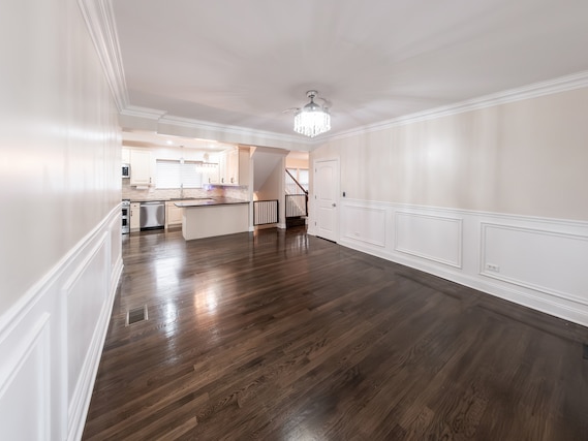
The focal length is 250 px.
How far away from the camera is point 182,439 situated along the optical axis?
1360 millimetres

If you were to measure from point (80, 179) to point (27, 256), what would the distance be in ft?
2.77

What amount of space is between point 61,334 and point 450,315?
3265mm

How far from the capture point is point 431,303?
9.85 ft

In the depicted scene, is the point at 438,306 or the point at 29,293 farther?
the point at 438,306

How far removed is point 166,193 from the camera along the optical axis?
775cm

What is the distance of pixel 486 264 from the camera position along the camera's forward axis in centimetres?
337

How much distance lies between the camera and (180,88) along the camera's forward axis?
3065 millimetres

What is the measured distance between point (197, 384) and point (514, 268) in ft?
12.2

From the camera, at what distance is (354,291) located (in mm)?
3244

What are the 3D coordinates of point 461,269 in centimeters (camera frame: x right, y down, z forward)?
(242, 70, 362)

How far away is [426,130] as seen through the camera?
3952mm

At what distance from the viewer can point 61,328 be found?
1162 mm

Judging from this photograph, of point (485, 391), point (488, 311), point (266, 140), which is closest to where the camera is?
point (485, 391)

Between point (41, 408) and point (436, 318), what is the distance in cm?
305

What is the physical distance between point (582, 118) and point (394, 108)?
1982mm

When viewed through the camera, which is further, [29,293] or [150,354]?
[150,354]

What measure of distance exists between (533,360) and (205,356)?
8.85 feet

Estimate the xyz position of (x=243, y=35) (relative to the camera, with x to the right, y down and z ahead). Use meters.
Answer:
(-0.42, -1.51, 2.01)

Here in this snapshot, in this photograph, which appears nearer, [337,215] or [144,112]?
[144,112]

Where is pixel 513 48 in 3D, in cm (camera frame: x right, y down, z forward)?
(190, -150, 218)

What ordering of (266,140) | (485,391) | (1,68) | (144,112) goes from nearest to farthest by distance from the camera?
(1,68)
(485,391)
(144,112)
(266,140)

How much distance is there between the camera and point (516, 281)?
10.2 ft
